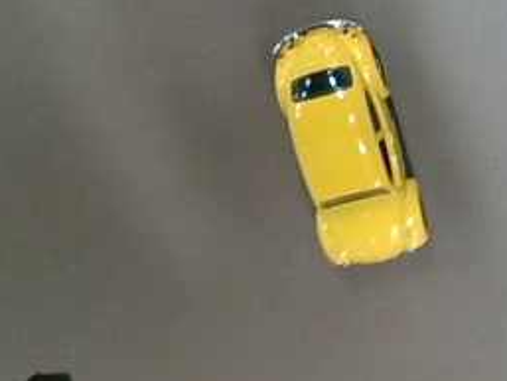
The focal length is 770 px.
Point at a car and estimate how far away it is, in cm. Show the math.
Pixel: (348, 149)
Edge pixels: (313, 27), (383, 259)
Size in pixels = √((383 - 313)² + (259 - 27)²) = 242 px
Actual size ≈ 10.4 cm
Depth = focal length × actual size / size in pixels = 770 × 10.4 / 242 = 33.1 cm
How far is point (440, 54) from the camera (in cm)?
33.4
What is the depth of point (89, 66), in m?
0.35
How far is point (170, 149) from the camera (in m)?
0.36
